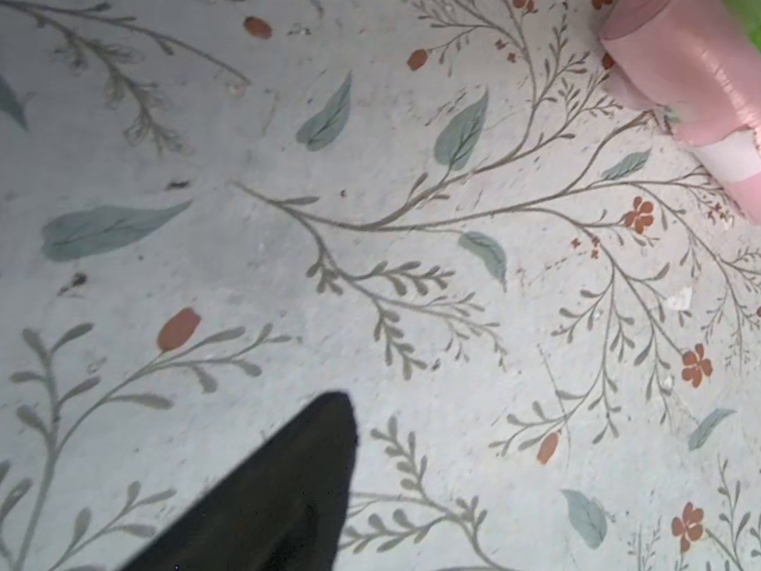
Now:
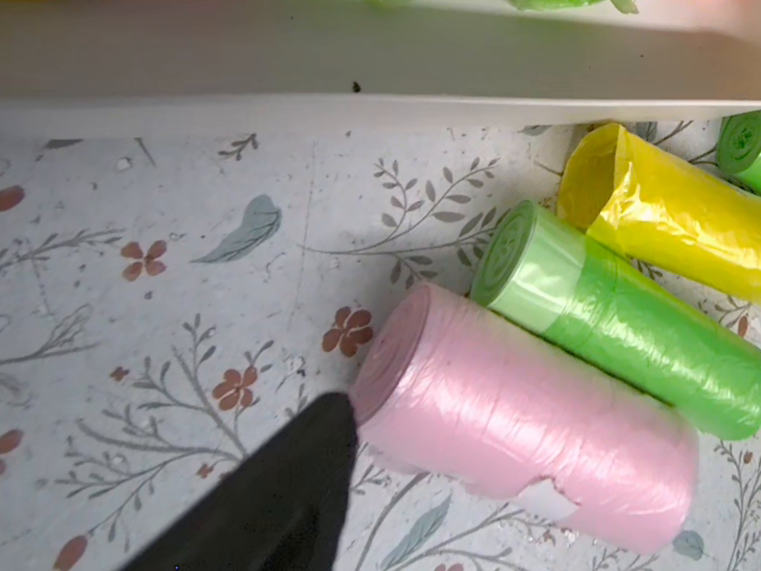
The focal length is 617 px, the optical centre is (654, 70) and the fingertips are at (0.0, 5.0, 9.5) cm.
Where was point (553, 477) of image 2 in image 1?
[755, 131]
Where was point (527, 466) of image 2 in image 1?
[739, 114]
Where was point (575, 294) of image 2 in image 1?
out of view
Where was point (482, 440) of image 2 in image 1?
[712, 78]
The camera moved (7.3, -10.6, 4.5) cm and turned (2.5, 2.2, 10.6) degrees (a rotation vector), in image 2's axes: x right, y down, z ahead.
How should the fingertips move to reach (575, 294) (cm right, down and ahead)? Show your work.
In image 1: out of view, so can't triangulate
Depth by eye ≈ 24.6 cm
Right of the camera ≈ -3.2 cm
Down from the camera ≈ 8.3 cm
From the fingertips = (right, down, depth) − fingertips = (-3.2, 8.3, 24.6) − (0.0, 5.0, 9.5) = (-3.2, 3.3, 15.1) cm
Between the fingers? no
